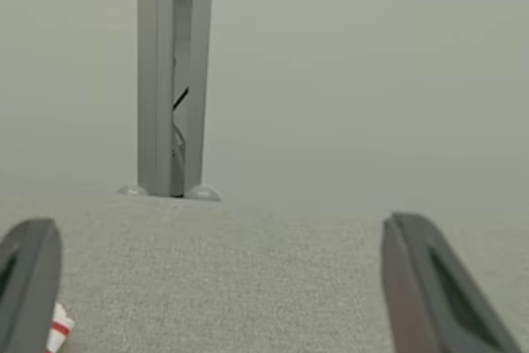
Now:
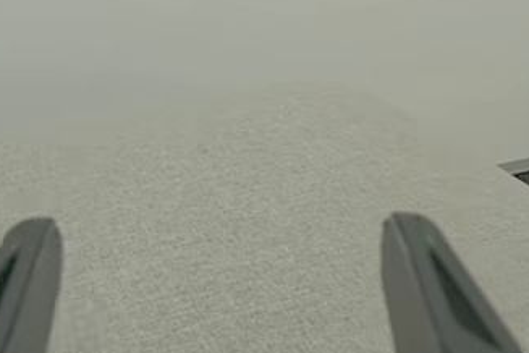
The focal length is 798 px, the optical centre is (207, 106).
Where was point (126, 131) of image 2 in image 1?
[512, 263]
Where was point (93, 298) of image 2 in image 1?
out of view
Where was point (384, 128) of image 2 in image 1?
out of view
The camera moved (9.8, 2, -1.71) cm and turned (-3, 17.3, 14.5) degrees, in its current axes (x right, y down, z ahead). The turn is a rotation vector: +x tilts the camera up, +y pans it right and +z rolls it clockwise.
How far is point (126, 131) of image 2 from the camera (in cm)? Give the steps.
Same point in image 1: (512, 263)
Lens distortion: small
With the camera's turn undone = (512, 263) rotated by (3, -17.3, -14.5) degrees = (280, 165)
Shift in x = 280 − 126 = 154 px
Pixels from centre = 280 − 207 = 73 px
Depth = (focal length × move right − pixels from centre × move ahead) / shift = (798 × 9.8 − 73 × (-1.71)) / 154 = (7820.4 − (-124.83)) / 154 = 7945.23 / 154 = 51.6 cm
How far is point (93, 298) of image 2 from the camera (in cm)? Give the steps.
Same point in image 1: out of view, so can't triangulate
Estimated depth ≈ 34.3 cm
